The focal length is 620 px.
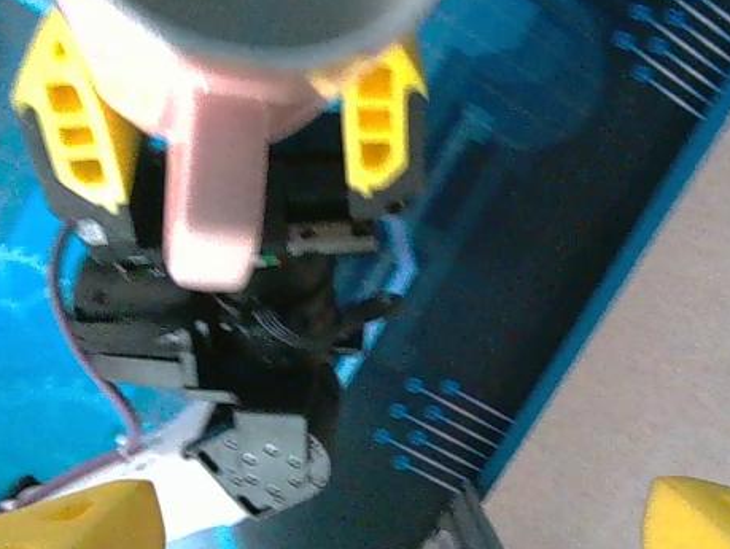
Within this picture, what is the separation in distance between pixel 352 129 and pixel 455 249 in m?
0.527

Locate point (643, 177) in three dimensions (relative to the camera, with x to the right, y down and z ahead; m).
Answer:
(0.329, -0.115, 0.720)

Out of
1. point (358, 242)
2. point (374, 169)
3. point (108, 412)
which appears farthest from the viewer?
point (108, 412)

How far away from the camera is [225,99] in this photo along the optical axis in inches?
4.49

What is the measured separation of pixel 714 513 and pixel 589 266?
69.5 centimetres

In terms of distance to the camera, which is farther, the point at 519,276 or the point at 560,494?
the point at 519,276

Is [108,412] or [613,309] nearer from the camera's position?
[613,309]

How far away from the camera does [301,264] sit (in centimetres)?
25.3

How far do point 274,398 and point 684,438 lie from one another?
1.128 ft

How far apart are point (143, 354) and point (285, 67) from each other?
24.0cm

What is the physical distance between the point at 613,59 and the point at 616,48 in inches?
0.50

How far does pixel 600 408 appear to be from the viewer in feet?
1.950

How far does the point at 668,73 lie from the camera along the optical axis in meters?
0.706

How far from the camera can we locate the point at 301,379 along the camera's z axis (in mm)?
326

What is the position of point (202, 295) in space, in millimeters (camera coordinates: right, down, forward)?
(-79, 10, 308)

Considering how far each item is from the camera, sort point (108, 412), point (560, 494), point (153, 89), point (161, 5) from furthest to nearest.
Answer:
point (108, 412), point (560, 494), point (153, 89), point (161, 5)

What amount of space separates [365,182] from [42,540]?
15.4cm

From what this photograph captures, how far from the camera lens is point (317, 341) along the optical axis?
0.992 ft

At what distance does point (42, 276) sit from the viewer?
681mm

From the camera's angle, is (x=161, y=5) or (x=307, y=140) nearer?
(x=161, y=5)

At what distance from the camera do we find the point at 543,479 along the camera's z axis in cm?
61.8

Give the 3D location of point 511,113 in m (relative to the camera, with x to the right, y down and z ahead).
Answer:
(0.165, -0.181, 0.696)

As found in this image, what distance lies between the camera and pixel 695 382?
1.629ft
